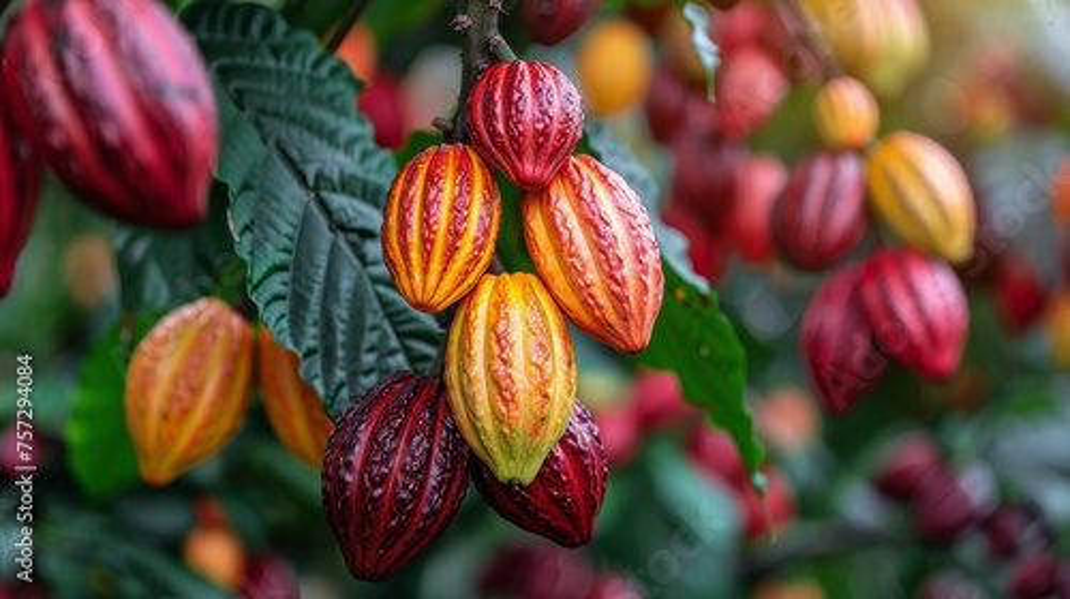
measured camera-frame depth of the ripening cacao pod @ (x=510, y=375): 5.5ft.
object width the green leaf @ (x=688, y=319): 0.3ft.
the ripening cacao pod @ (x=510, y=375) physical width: 0.3ft.
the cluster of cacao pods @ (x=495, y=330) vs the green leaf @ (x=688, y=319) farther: The green leaf.
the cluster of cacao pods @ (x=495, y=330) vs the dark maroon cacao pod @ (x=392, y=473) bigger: The cluster of cacao pods.
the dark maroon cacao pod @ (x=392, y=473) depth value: 5.6ft.
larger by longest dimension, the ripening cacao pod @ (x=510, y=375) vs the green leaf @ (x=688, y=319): The green leaf.
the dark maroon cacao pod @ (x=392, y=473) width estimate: 0.4ft.
